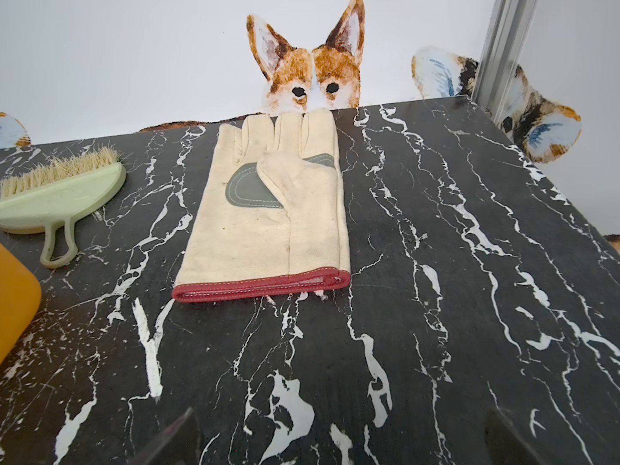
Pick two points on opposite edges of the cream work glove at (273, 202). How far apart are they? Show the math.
Real size ≈ 13.1 cm
Edges: (200, 206), (343, 199)
Size in the image = sqrt((343 - 200)^2 + (206 - 199)^2) = 143 px
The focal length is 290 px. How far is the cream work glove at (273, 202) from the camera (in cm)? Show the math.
Depth = focal length * real size / size in the image = 290 * 13.1 / 143 = 26.6 cm
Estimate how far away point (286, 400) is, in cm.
16.9
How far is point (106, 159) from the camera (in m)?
0.322
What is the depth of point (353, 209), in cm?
26.7
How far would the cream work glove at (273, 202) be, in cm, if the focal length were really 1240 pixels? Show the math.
Depth = focal length * real size / size in the image = 1240 * 13.1 / 143 = 113.6 cm
